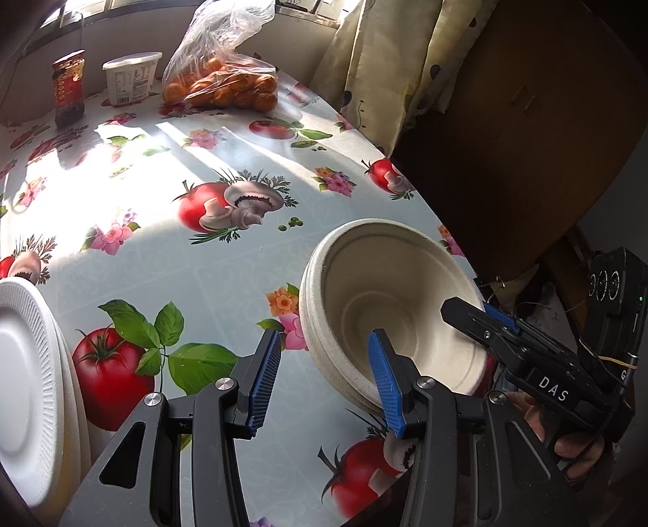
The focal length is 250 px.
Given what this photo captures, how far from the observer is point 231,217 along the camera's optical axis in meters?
0.204

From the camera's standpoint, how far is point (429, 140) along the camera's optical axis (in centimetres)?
82.3

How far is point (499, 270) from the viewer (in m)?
0.776

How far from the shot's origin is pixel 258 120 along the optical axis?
0.326 m

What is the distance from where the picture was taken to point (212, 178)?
0.729ft

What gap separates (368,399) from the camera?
10.1cm

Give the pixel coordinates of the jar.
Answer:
(69, 87)

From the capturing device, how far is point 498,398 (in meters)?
0.060

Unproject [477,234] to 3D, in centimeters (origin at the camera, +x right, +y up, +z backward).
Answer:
(58.8, 14.6, -80.7)

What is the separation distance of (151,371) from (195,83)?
410 mm

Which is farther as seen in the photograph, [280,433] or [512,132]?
[512,132]

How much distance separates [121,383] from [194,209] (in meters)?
0.154

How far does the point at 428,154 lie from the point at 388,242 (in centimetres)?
89.3

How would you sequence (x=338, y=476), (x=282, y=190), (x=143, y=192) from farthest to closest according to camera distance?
(x=282, y=190) > (x=143, y=192) > (x=338, y=476)

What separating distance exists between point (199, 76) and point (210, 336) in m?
0.400

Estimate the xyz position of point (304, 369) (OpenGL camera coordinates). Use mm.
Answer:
(-12, -65, -157)

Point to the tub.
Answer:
(132, 77)

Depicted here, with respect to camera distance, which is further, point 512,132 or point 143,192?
point 512,132

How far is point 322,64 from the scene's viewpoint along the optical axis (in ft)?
1.762
